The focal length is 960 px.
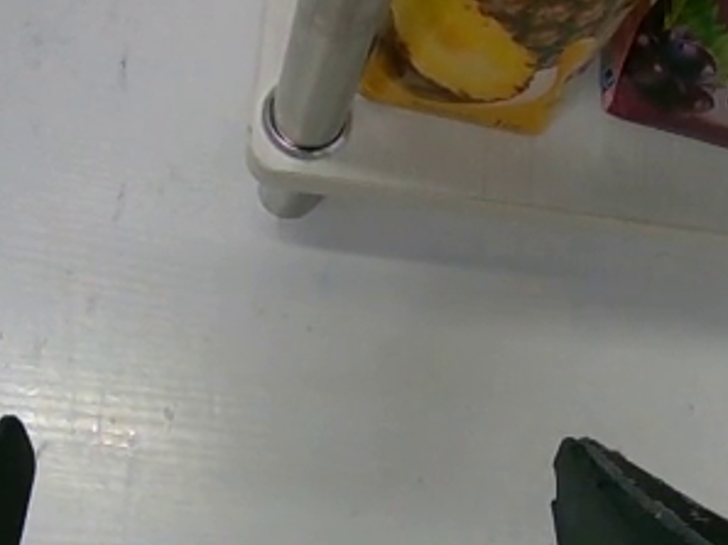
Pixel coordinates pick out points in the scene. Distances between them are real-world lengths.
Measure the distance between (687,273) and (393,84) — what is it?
168 mm

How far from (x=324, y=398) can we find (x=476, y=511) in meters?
0.074

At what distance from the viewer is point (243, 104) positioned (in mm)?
399

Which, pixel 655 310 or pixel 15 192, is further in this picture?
pixel 655 310

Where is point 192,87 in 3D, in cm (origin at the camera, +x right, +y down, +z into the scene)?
(-7.0, -7.5, 39.7)

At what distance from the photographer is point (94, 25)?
396mm

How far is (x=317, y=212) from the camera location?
0.392 meters

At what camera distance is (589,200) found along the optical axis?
344 millimetres

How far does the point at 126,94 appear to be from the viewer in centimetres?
39.1

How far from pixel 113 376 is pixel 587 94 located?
0.668 ft

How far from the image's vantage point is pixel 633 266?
16.18 inches

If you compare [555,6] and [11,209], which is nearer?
[555,6]

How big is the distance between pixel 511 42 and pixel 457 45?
0.055 feet

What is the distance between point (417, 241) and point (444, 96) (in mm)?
89

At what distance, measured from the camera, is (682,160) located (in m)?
0.354

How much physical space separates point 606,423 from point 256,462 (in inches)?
5.62

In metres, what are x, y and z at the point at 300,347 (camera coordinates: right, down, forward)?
(-0.025, 0.030, 0.376)

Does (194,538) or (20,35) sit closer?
(194,538)

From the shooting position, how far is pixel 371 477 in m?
0.367

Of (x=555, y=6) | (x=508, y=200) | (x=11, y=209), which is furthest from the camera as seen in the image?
(x=11, y=209)

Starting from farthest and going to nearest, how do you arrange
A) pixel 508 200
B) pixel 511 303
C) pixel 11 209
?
pixel 511 303
pixel 11 209
pixel 508 200

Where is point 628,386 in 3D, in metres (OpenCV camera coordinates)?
(0.109, 0.047, 0.396)

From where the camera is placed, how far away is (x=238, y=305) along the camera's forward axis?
376mm
